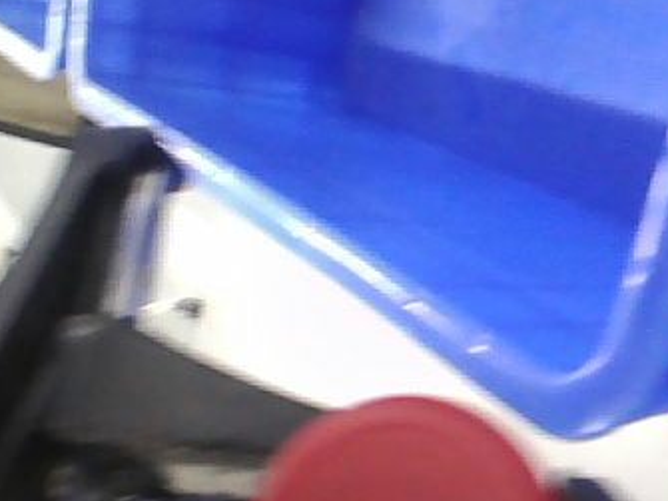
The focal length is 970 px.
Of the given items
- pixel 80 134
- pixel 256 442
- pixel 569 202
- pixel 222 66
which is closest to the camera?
pixel 256 442

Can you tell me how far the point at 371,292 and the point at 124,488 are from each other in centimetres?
11.6

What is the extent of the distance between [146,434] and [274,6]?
1.422 feet

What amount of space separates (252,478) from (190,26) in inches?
16.61

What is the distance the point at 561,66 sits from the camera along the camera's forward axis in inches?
16.58

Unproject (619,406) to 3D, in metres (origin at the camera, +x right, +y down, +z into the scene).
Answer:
(0.058, 0.032, 0.195)

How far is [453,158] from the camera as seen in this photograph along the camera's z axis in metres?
0.469

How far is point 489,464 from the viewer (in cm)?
10.3

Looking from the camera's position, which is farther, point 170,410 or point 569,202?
point 569,202

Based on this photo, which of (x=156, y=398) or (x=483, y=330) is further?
(x=483, y=330)

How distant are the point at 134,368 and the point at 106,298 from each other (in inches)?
0.62

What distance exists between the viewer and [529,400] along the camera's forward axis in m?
0.213

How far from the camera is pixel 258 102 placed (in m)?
0.546

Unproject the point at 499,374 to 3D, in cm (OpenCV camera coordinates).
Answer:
(3.8, 2.8, 22.2)

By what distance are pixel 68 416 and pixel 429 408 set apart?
0.077 metres

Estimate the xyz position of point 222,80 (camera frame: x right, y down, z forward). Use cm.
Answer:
(-6.1, -9.3, 54.7)

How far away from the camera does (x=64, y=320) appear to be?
0.170 m

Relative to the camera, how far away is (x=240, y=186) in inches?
13.39

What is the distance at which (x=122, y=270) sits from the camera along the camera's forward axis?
176 millimetres

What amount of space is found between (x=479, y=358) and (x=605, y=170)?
0.188 meters

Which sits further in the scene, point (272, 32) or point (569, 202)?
point (272, 32)

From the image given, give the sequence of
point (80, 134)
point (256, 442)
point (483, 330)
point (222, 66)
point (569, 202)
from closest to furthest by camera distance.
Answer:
1. point (256, 442)
2. point (80, 134)
3. point (483, 330)
4. point (569, 202)
5. point (222, 66)

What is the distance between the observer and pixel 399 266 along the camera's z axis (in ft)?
0.895
